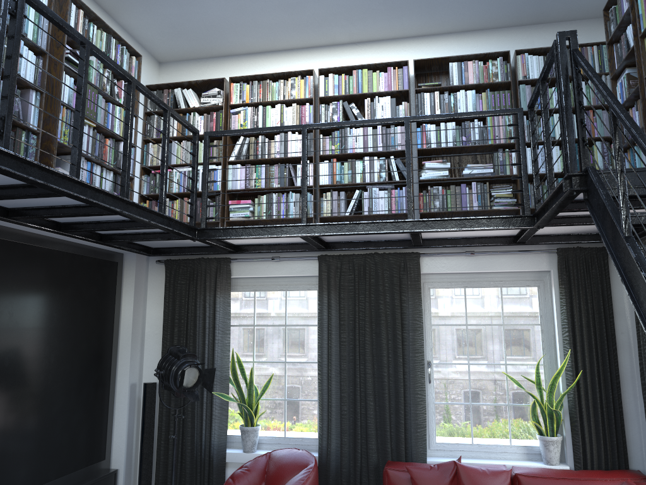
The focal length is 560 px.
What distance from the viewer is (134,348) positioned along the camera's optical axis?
5.30 meters

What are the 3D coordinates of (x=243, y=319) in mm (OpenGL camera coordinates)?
(-784, -973, -5489)

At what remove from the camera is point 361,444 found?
190 inches

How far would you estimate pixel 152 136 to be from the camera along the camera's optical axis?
5601 mm

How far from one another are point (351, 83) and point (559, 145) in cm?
195

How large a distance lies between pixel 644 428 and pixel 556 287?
1280 millimetres

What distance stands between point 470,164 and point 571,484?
2631 millimetres

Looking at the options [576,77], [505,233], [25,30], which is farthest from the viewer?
[505,233]

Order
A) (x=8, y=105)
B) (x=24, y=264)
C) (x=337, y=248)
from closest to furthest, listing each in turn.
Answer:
(x=8, y=105), (x=24, y=264), (x=337, y=248)

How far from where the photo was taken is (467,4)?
4.96 m

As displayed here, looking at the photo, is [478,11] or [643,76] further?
[478,11]

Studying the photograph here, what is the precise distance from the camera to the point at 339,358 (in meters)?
5.02

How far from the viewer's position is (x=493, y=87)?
5075mm

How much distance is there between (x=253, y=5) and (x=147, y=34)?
120 cm

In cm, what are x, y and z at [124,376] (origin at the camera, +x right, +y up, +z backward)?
(-185, -146, -520)

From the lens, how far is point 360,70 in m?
5.29

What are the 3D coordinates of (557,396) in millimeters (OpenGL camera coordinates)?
(2009, -1509, -4791)

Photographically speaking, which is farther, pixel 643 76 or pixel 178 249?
pixel 178 249

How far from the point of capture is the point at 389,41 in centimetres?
556

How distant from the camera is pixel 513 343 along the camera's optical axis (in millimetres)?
4955

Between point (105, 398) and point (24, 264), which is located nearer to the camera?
point (24, 264)

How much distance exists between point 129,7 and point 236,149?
5.13ft

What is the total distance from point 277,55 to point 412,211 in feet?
8.23
